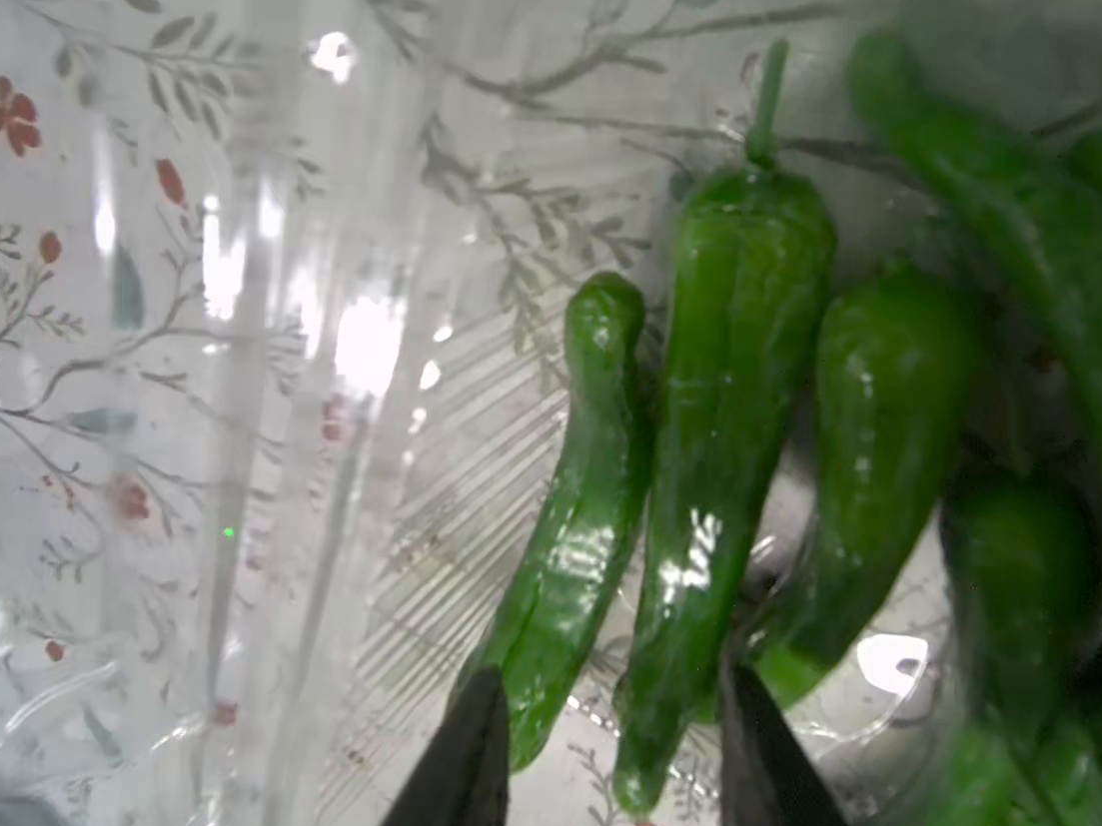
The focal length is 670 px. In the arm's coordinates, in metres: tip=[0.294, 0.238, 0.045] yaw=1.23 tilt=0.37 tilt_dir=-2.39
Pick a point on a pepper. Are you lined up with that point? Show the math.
Pepper: at (765, 324)
Going straight down, the gripper lands at: (651, 639)
Offset right in the picture ≈ 0.014 m
Offset up in the picture ≈ 0.050 m
Picture right, in the arm's axes = (cos(yaw), sin(yaw)) = (cos(1.23), sin(1.23)) = (0.334, 0.942)
Picture up, in the arm's axes = (-sin(yaw), cos(yaw)) = (-0.942, 0.334)
Move = offset right · picture right + offset up · picture up = 0.014 · (0.334, 0.942) + 0.050 · (-0.942, 0.334) = (-0.042, 0.030) m
Goal = tip + move = (0.294, 0.238) + (-0.042, 0.030) = (0.252, 0.268) m
Distance to move = √((-0.042)² + 0.030²) = 0.052 m
Lined up (within 0.02 m)? 0.052 ≥ 0.02, so no
